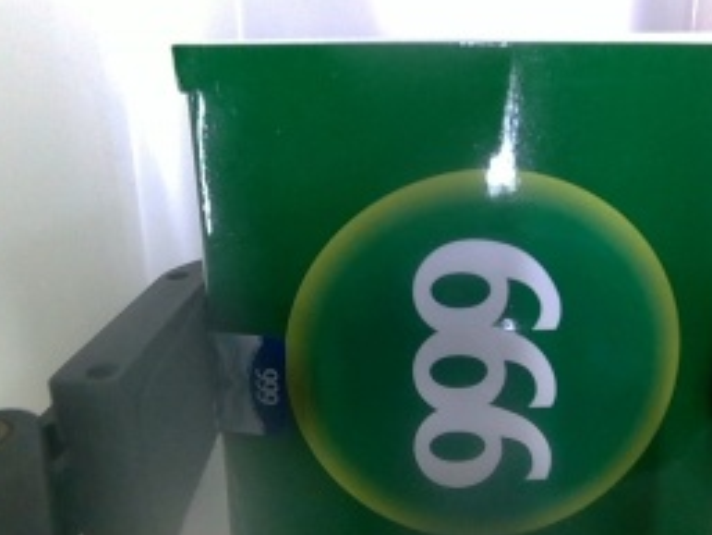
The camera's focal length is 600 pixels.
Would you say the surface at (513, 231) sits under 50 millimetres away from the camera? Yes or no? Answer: no
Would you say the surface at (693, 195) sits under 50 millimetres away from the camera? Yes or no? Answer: no
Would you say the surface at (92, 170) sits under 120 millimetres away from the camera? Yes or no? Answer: no
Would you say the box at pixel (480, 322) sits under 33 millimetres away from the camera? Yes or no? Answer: no
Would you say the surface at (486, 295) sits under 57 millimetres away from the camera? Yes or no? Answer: no
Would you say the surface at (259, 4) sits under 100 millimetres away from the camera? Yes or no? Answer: no
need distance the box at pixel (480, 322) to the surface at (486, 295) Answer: 4 millimetres
